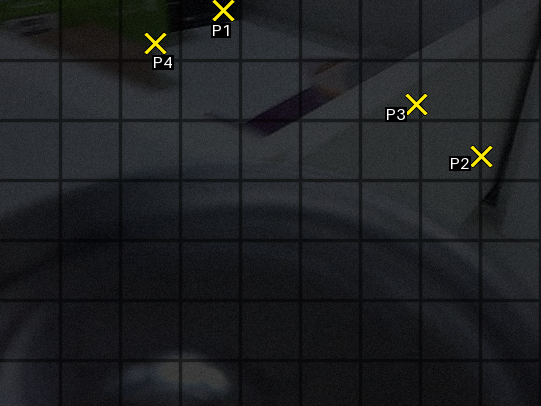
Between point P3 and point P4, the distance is 38 cm.
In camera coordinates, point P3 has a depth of 27 cm.
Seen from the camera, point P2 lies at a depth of 39 cm.
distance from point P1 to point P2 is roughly 36 cm
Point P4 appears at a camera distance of 60 cm.
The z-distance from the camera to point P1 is 65 cm.
